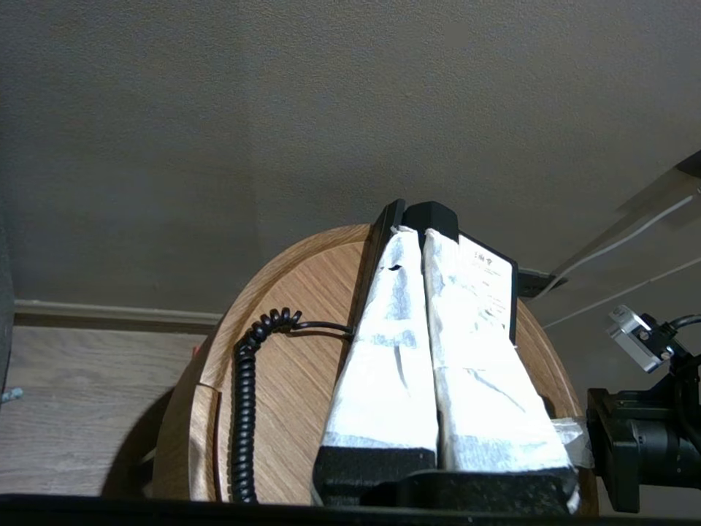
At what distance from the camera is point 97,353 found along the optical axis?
0.840 meters

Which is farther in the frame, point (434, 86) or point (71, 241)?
point (71, 241)

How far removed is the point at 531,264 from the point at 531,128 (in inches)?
15.55

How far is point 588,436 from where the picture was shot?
13.21 inches

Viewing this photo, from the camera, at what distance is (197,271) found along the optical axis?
0.728 m

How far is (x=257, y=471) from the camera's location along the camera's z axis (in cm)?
33.3

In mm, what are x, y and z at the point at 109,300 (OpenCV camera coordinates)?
(-384, 60, 786)

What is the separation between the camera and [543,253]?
0.807 metres

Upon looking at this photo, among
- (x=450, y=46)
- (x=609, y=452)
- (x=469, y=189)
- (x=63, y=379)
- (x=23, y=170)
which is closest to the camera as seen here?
(x=609, y=452)

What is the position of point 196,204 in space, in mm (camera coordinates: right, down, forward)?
(-179, -70, 572)

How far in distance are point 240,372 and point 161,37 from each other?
0.256m

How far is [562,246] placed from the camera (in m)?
0.790

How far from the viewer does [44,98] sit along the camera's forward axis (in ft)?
1.334

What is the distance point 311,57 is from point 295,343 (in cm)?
23.6

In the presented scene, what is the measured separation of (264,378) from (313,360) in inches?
1.73

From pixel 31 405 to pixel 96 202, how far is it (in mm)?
429

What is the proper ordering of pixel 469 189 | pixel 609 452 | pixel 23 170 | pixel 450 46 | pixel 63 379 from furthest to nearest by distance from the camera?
1. pixel 63 379
2. pixel 469 189
3. pixel 23 170
4. pixel 450 46
5. pixel 609 452

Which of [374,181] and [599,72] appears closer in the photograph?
[599,72]

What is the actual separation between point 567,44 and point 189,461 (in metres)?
0.446

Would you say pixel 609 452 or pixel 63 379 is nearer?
pixel 609 452

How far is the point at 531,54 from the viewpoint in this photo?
0.415m

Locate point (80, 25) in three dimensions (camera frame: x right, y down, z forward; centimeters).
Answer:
(-19.1, -16.9, 35.0)

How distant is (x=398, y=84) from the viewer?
0.432 metres
